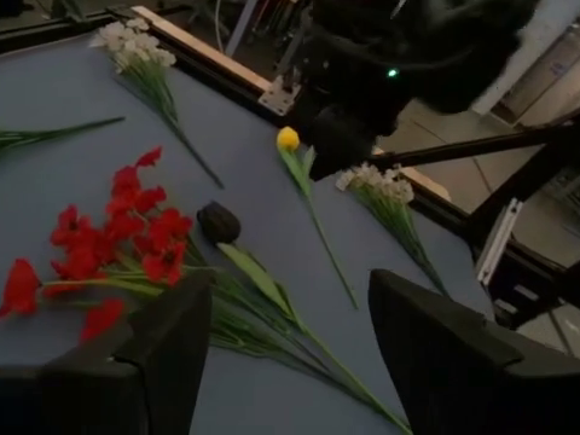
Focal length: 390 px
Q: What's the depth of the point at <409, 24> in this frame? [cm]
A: 27.1
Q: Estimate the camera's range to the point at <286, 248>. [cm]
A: 44.6
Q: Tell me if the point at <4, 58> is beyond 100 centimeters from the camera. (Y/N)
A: N
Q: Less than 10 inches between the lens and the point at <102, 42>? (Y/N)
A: N
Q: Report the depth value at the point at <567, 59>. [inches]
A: 195.1
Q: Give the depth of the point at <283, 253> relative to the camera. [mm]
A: 438
